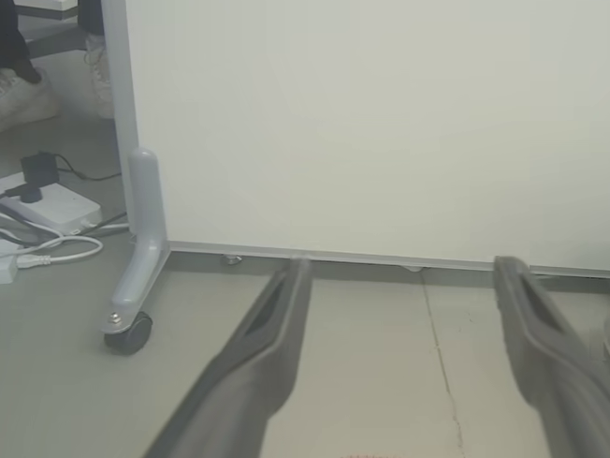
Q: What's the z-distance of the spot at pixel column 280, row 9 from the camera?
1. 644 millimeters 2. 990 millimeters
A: 1
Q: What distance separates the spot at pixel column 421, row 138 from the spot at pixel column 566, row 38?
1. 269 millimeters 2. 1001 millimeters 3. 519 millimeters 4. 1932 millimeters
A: 1
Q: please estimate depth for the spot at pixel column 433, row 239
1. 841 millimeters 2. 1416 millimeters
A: 1
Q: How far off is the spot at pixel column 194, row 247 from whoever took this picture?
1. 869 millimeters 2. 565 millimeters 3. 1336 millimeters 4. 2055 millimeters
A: 1
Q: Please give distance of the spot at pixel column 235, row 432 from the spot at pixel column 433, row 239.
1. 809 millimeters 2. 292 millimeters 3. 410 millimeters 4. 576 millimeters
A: 1
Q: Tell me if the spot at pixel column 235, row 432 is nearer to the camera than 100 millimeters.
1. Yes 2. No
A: 1
